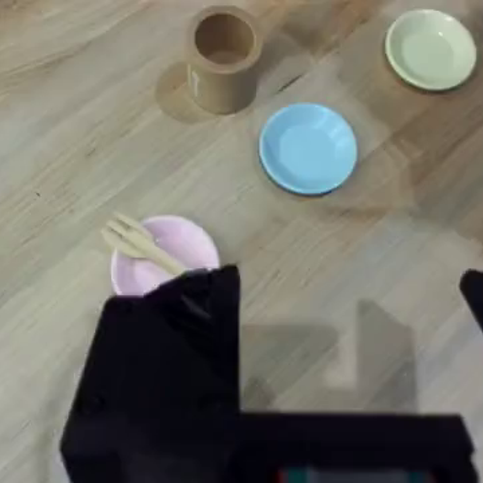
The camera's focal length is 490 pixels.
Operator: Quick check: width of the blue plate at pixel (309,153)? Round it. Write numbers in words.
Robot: Eight centimetres.
